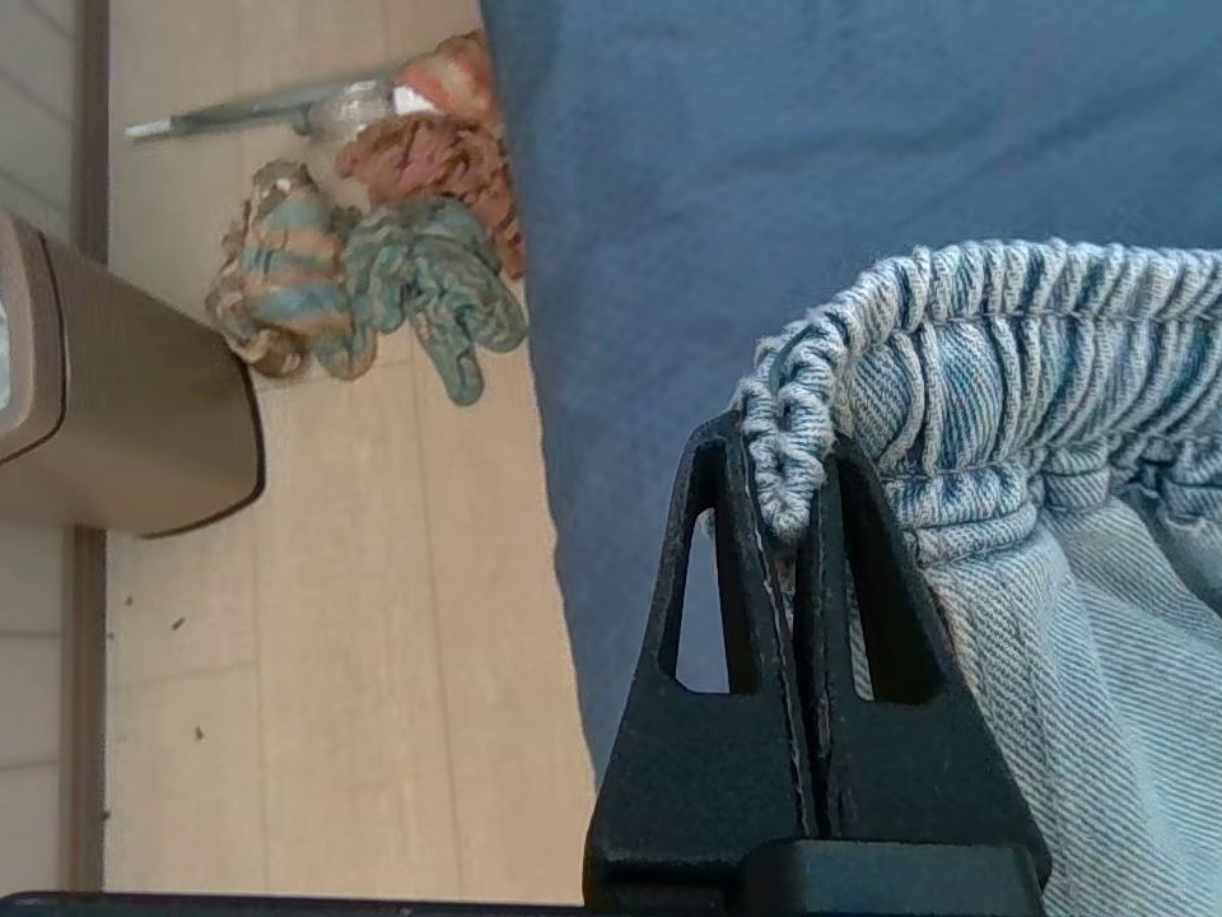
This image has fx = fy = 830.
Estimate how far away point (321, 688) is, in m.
0.820
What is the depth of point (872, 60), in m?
0.294
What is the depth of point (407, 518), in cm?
84.6
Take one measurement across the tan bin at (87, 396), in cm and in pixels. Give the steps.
Real span ≈ 23.2 cm
Opposite edges: (59, 522), (115, 276)
Span in pixels = √((115 − 59)² + (522 − 276)²) = 252 px
